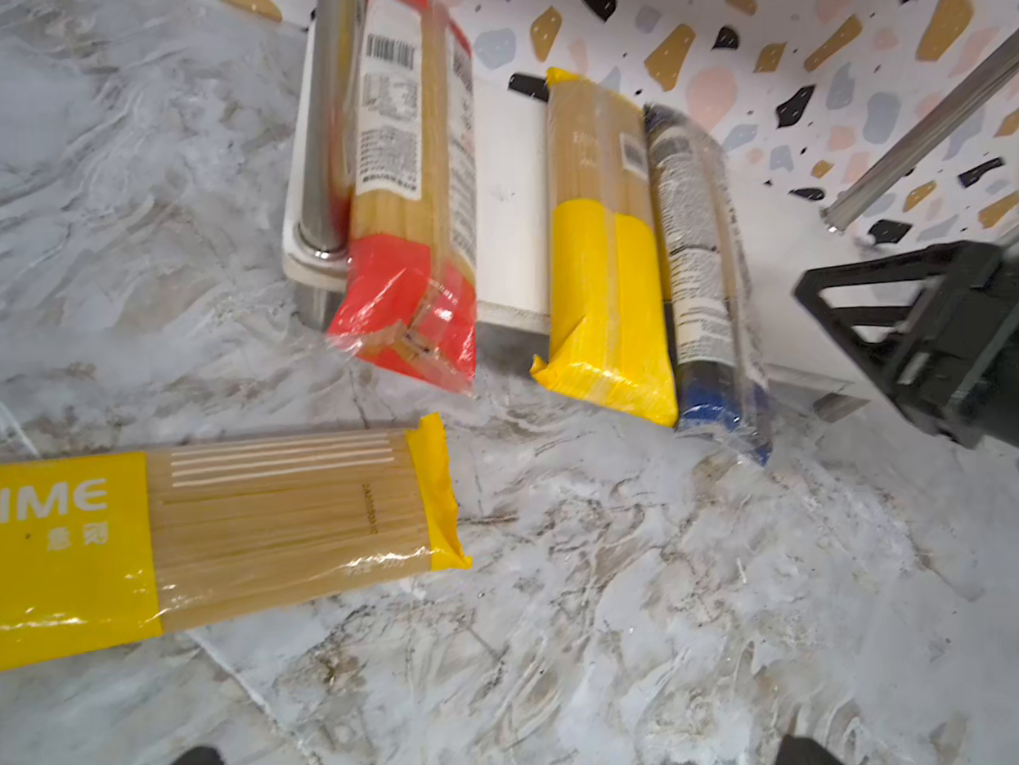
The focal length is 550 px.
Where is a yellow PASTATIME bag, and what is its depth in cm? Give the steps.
Position in the image: (69, 551)
Edge pixels: (79, 458), (99, 649)
Size in the image = √((99 − 79)² + (649 − 458)²) = 192 px
Physical size ≈ 8.1 cm
Depth = focal length × physical size / size in the image = 550 × 8.1 / 192 = 23.2 cm
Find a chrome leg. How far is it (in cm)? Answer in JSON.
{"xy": [325, 119], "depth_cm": 23.4}
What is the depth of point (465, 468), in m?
0.355
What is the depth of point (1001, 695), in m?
0.458
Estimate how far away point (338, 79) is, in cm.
22.1
